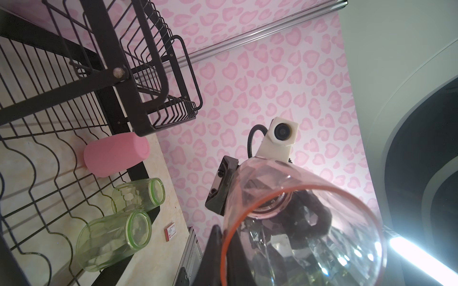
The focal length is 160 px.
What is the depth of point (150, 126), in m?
0.151
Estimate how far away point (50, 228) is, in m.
0.248
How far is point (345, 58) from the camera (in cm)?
73.7
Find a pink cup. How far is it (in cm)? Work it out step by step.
Location: (115, 153)
Opposite edges: (111, 136), (122, 170)
Span in pixels = sqrt((122 - 111)^2 + (170 - 136)^2) = 36 px
Real span: about 7.1 cm
Depth = focal length * real span / span in pixels = 160 * 7.1 / 36 = 31.6 cm
